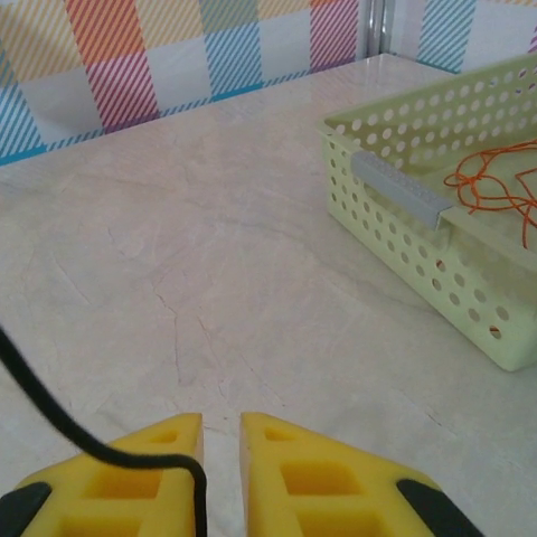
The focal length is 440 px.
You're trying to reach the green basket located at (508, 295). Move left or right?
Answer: Right.
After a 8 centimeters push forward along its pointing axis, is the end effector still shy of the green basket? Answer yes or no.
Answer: Yes.
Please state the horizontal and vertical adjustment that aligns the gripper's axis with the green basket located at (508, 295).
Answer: 14.2 centimeters to the right, 3.3 centimeters down.
